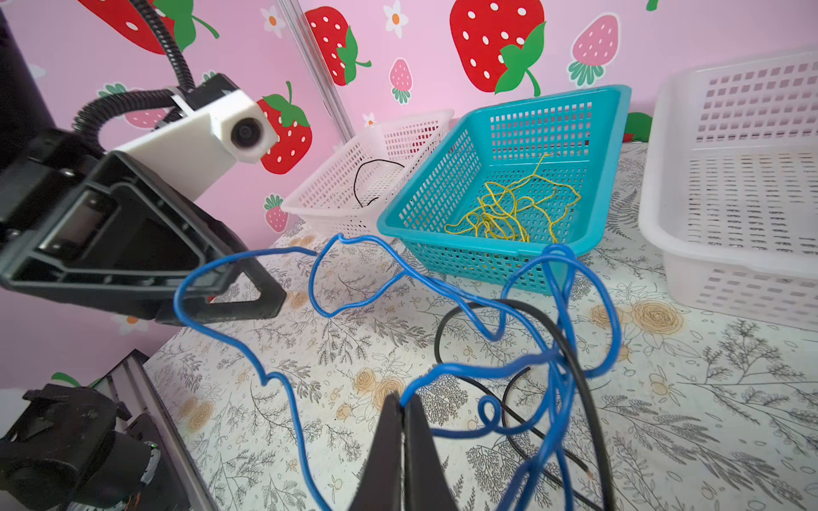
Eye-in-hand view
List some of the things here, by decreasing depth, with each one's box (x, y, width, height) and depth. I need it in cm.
1. white plastic basket: [281, 110, 172, 126], 69.2 cm
2. teal plastic basket: [377, 86, 254, 198], 48.0 cm
3. yellow cable: [444, 154, 138, 89], 46.2 cm

